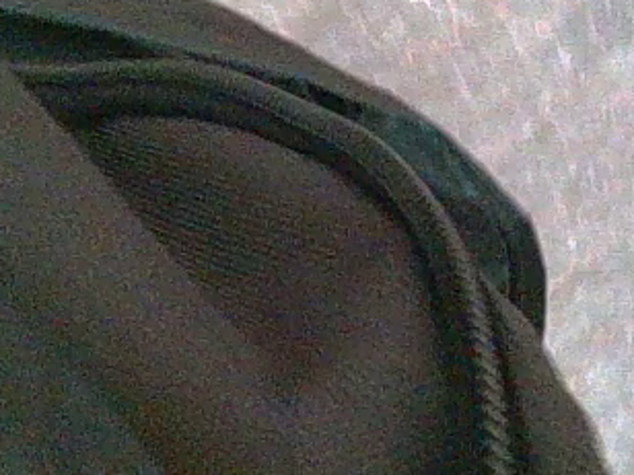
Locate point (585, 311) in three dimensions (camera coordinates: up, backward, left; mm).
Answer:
(-43, -471, -156)

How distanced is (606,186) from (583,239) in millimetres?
35

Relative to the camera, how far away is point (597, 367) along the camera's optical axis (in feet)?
1.567

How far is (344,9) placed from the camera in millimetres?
395

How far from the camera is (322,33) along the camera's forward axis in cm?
39.1

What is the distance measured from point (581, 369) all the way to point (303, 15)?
258 mm

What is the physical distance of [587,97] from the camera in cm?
46.4

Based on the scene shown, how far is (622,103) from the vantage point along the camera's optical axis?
47.6cm

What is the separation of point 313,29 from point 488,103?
10.7cm

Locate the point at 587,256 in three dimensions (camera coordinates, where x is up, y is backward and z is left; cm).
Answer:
(-1.1, -46.9, -15.7)

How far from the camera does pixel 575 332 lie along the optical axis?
468mm

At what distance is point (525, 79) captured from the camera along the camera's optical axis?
0.445 metres

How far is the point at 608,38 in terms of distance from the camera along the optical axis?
46.8 cm

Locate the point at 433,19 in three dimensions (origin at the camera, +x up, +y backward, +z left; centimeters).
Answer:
(11.2, -41.7, -5.9)

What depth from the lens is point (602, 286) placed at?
0.475 m
